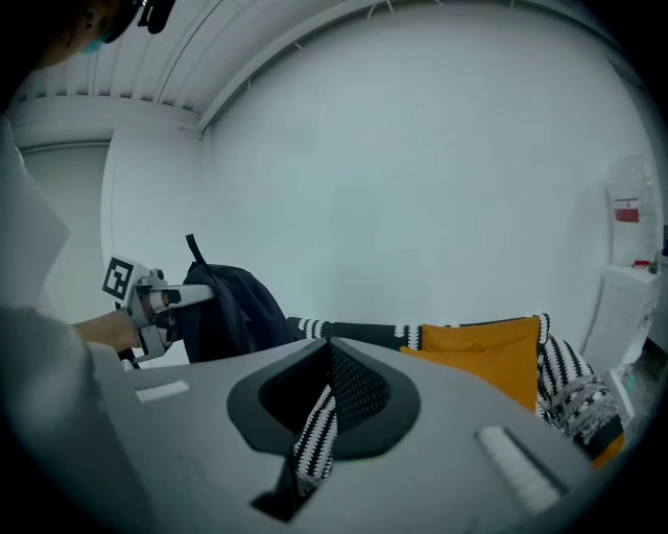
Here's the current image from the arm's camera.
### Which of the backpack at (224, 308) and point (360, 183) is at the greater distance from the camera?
Point (360, 183) sits farther back.

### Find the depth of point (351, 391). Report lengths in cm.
Its depth is about 7.8 centimetres.

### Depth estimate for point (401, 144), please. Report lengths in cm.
Close to 62.4 centimetres.

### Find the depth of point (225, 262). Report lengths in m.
It's 1.199 metres away.

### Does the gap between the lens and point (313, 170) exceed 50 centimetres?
Yes.

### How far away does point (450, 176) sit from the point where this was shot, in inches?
The depth is 22.5 inches.

